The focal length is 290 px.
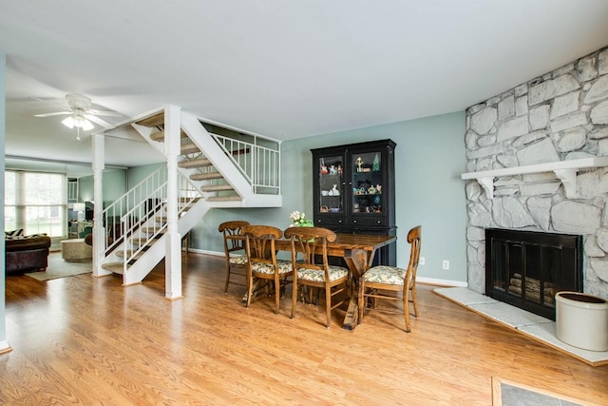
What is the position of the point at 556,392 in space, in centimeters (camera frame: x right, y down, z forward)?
(149, 112, 170)

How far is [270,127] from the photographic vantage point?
4.56 meters

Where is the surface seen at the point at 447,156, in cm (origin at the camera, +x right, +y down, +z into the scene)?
(194, -63, 388)

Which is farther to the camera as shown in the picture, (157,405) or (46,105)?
(46,105)

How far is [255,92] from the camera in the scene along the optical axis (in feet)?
10.3

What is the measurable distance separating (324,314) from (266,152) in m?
3.44

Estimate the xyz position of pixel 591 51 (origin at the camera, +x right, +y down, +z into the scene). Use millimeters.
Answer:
(2362, -1242, 2361)

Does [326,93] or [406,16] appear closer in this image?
[406,16]

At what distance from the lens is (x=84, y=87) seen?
2939 millimetres

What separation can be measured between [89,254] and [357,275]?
19.9 feet

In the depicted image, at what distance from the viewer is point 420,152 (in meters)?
4.08

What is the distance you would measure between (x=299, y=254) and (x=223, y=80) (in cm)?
296

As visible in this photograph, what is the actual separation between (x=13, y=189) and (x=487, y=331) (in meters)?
10.5

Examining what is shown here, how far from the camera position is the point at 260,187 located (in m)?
5.50

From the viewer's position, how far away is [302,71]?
265 centimetres

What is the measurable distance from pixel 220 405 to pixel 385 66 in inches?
110

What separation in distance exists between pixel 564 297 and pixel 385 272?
141cm

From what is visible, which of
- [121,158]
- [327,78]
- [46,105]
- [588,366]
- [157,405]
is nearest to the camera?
[157,405]

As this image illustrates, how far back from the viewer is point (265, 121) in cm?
421

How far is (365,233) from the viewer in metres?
4.06

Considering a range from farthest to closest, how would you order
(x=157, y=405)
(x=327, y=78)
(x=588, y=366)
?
(x=327, y=78) > (x=588, y=366) > (x=157, y=405)

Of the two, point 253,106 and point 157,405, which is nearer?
point 157,405

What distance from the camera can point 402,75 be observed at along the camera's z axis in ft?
9.00
